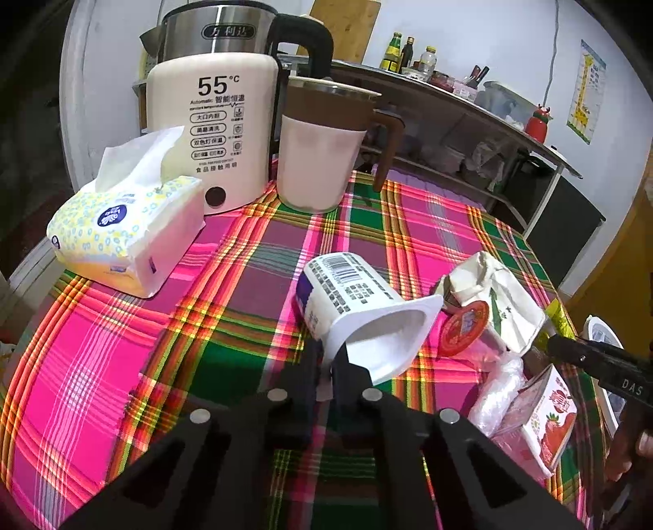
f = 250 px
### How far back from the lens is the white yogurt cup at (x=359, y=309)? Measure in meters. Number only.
0.101

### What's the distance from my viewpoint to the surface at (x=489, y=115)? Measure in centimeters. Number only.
52.6

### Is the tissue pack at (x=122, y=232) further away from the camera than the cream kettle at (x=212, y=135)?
no

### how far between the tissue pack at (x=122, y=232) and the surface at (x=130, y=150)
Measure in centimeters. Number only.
7.5

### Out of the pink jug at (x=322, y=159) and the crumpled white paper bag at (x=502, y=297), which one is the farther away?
pink jug

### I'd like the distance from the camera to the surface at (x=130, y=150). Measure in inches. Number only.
5.1

